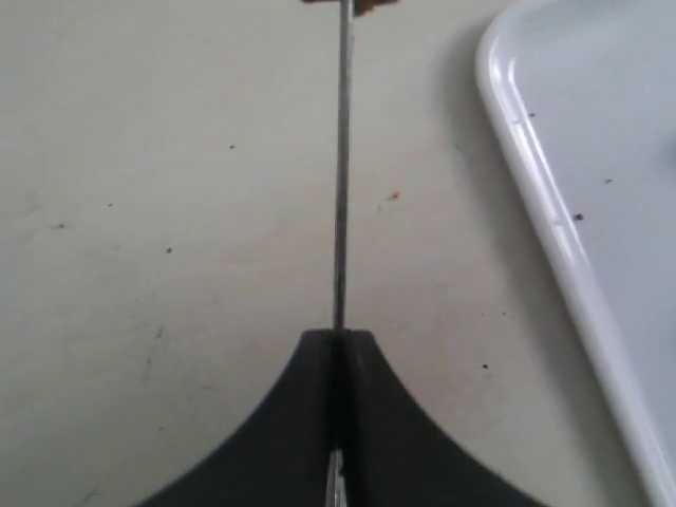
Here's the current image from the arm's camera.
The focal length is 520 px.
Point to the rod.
(341, 170)
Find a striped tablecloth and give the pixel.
striped tablecloth not found
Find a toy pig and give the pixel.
toy pig not visible
